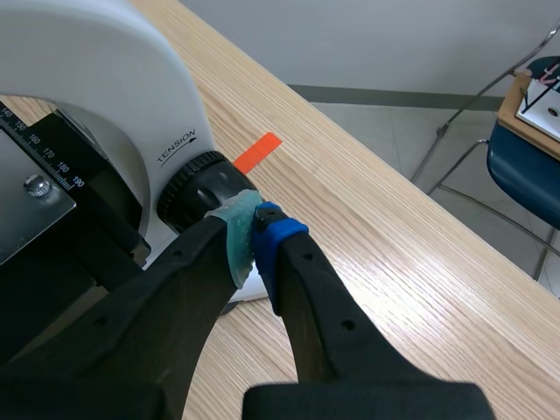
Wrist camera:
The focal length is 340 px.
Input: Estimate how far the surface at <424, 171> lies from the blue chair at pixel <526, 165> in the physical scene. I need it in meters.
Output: 0.467 m.
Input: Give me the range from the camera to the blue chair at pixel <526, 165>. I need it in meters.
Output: 0.826 m.
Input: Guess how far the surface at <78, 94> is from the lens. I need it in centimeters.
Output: 11.5 cm.
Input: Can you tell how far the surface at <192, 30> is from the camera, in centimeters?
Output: 43.0 cm.
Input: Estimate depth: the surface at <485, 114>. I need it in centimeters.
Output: 142.6 cm.
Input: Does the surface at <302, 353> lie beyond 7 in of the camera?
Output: No.
